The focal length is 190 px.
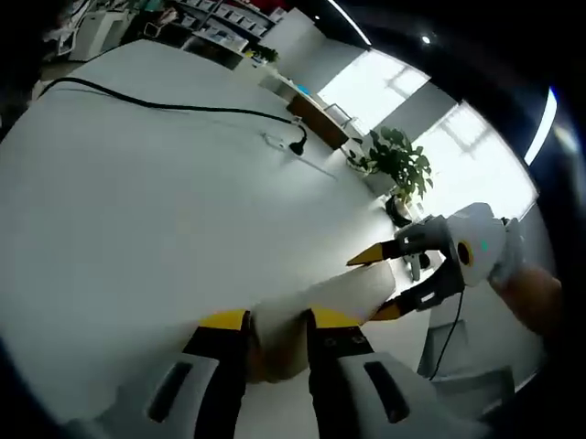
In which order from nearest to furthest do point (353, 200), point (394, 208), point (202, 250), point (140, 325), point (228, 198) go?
point (140, 325) → point (202, 250) → point (228, 198) → point (353, 200) → point (394, 208)

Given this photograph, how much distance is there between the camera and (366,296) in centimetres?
18.1

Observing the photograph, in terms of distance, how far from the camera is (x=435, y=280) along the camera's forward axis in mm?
163

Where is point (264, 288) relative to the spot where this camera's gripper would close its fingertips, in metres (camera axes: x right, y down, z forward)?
(-0.017, 0.011, 0.045)

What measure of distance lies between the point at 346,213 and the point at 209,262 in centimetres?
34.7

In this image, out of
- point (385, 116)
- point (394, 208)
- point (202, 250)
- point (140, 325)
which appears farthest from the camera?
point (385, 116)

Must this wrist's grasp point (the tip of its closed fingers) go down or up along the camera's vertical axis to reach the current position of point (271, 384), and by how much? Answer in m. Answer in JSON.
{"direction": "down", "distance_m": 0.077}

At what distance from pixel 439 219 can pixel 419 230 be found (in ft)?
0.09

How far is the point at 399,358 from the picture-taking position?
0.786ft

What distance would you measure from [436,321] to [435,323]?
18 millimetres

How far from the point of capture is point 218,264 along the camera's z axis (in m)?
0.15

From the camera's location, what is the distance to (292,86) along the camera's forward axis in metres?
2.58

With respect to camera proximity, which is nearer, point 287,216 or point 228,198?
point 228,198

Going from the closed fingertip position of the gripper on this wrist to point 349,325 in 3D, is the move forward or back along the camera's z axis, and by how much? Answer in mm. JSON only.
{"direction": "back", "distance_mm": 33}

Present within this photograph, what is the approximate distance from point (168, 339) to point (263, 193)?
20.5 centimetres

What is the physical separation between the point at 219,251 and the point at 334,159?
641mm

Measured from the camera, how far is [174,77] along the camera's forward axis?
286 millimetres

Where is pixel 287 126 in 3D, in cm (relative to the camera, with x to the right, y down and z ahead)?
(0.6, -29.3, 54.9)

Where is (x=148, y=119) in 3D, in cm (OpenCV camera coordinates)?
(-18.0, -13.4, 18.0)

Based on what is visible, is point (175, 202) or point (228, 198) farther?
point (228, 198)

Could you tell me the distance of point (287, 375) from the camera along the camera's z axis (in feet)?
0.32

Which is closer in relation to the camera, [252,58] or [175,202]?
[175,202]

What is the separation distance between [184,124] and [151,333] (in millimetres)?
258

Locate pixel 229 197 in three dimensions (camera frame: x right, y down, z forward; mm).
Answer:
(-63, -27, 208)

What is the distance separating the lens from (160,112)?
20.3cm

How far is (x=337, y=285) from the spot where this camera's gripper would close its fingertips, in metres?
0.07

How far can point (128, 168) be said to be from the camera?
0.435ft
